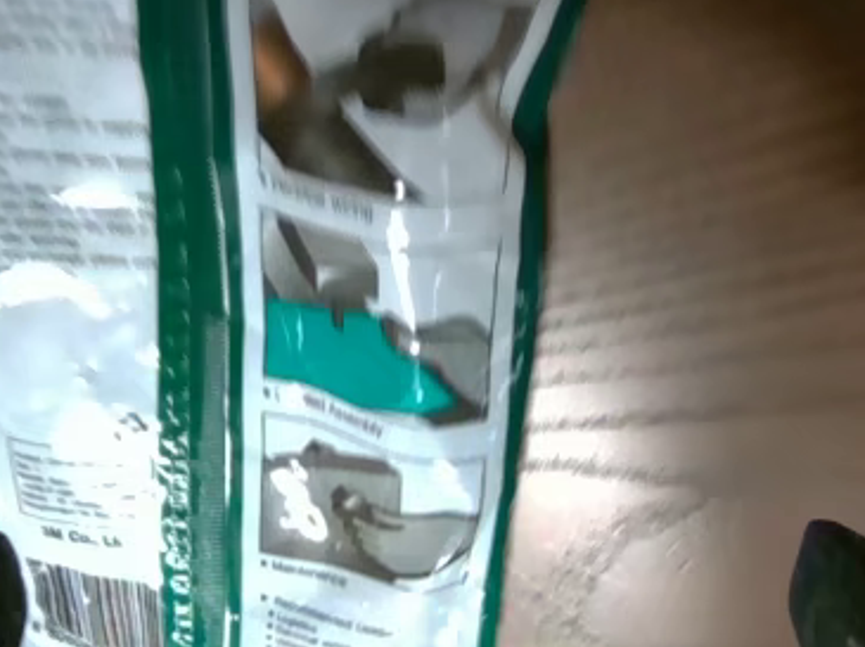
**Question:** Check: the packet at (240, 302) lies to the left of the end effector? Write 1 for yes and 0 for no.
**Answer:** 1

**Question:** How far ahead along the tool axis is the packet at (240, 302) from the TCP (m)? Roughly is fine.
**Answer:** Around 0.07 m forward.

